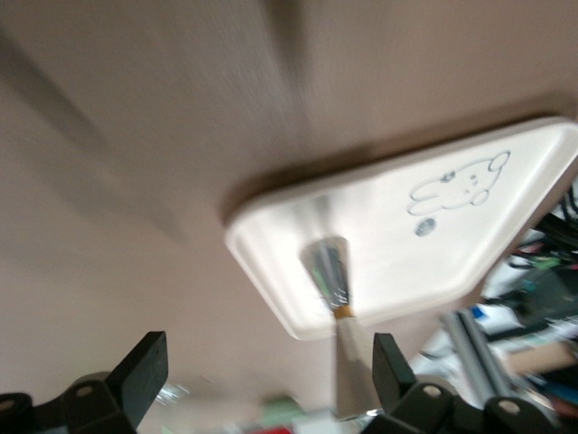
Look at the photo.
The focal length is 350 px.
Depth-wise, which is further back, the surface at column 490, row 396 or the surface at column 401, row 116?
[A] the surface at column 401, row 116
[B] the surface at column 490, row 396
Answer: B
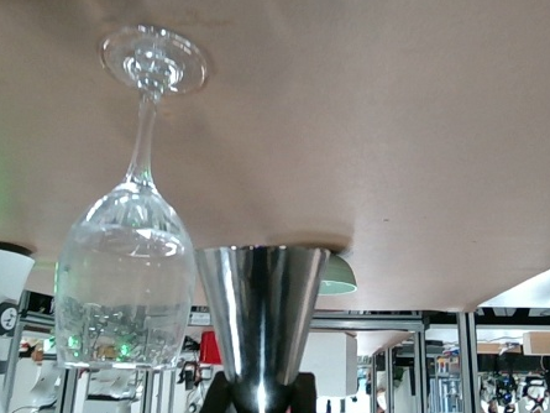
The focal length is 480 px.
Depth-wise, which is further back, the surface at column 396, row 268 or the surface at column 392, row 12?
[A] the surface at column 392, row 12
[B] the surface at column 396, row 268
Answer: B
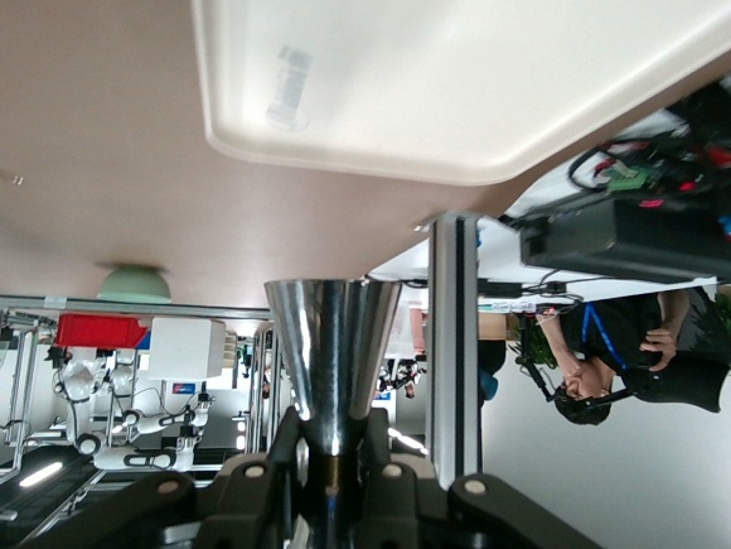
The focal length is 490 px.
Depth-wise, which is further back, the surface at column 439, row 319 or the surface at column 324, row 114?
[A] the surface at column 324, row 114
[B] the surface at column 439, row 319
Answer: B
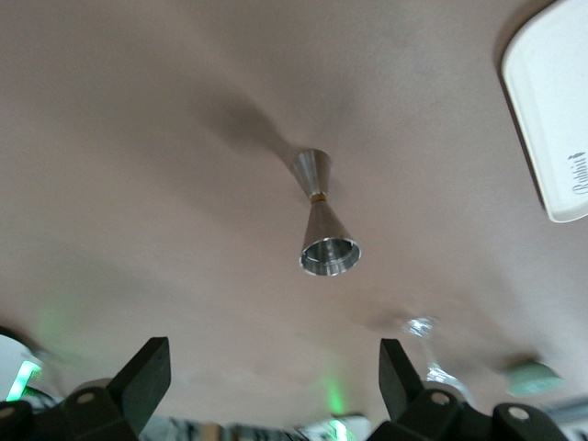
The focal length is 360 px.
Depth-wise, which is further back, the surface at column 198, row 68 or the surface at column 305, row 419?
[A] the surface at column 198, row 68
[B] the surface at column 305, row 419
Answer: B
